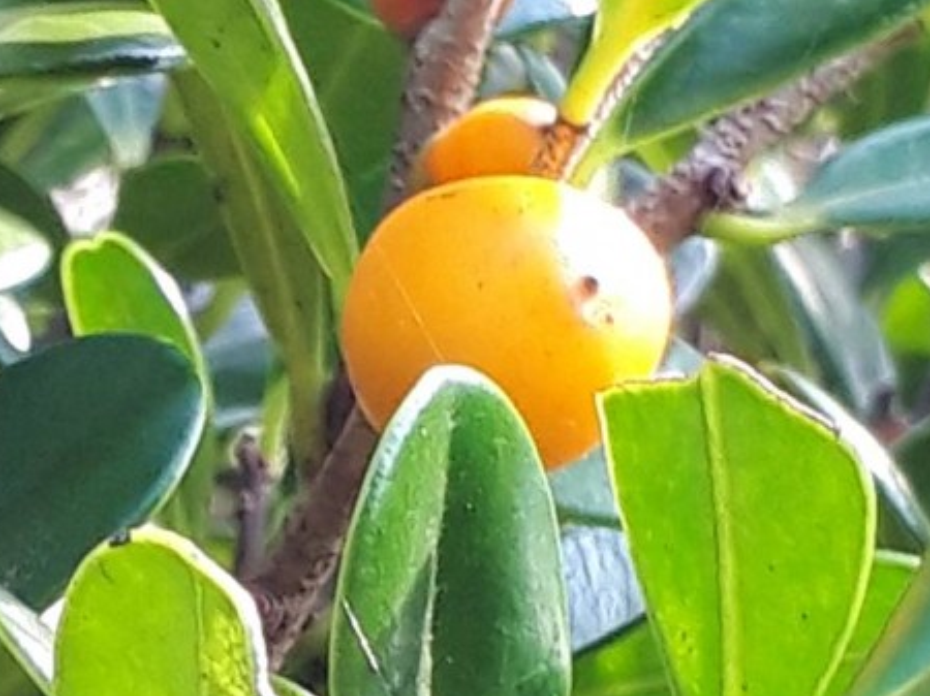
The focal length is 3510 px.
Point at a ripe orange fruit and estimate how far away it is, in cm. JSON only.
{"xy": [507, 302], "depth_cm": 18.0}
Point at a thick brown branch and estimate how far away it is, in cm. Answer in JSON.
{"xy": [463, 21], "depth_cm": 19.8}
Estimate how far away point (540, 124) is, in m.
0.193
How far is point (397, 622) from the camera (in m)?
0.162
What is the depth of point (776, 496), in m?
0.170
